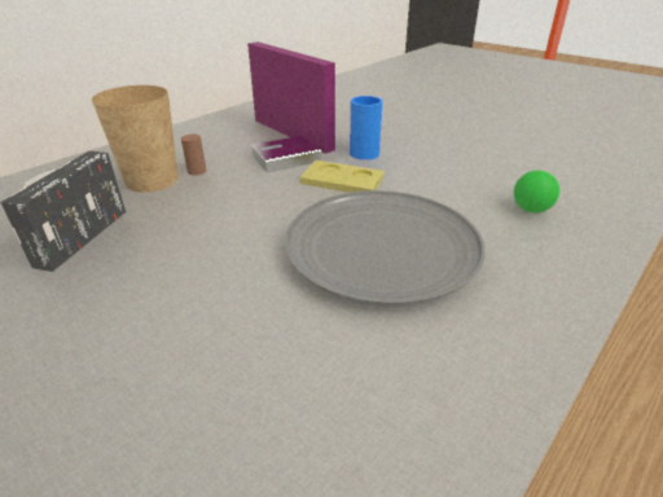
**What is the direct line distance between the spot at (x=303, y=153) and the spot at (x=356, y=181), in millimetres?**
109mm

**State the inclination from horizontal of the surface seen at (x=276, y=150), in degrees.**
1 degree

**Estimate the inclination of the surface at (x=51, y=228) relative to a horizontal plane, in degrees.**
90 degrees

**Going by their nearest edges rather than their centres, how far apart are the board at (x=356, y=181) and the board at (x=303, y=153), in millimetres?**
13mm

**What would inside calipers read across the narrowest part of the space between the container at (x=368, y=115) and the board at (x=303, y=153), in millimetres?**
50mm

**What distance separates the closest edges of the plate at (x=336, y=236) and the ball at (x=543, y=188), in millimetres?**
79mm

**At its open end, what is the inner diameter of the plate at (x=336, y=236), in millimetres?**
209mm

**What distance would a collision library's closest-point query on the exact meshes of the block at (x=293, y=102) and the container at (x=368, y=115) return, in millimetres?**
24mm

